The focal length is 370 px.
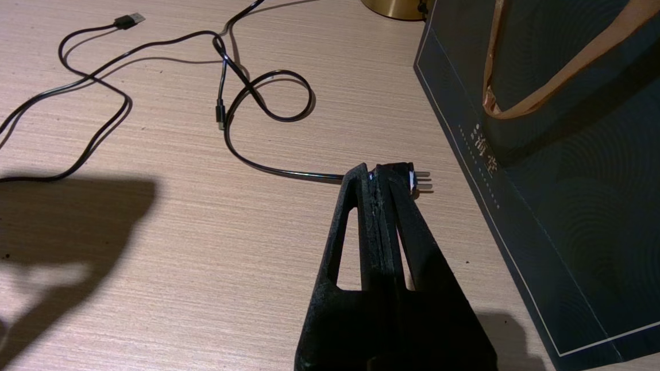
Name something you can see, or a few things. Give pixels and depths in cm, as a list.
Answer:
- dark paper bag (591, 171): 19.6 cm

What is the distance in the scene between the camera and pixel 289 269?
0.904 feet

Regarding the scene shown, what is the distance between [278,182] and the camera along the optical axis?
12.56 inches

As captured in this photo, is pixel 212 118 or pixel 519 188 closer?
pixel 519 188

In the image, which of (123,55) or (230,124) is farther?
(123,55)

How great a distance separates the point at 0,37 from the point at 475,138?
511 mm

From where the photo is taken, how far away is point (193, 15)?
0.450m

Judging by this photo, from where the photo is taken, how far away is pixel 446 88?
0.333m

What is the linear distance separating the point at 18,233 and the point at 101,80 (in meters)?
0.173

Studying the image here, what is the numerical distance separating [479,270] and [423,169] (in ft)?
0.327

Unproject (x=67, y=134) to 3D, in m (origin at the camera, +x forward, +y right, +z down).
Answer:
(0.342, -0.239, -0.047)

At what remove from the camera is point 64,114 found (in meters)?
0.356

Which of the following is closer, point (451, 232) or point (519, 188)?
point (519, 188)

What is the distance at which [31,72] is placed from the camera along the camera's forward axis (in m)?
0.388

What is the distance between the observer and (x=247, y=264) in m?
0.277

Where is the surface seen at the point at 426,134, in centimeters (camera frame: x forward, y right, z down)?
(35.4, 9.2, -4.9)

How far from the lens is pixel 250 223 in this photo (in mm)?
296

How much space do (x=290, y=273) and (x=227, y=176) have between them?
0.104 metres
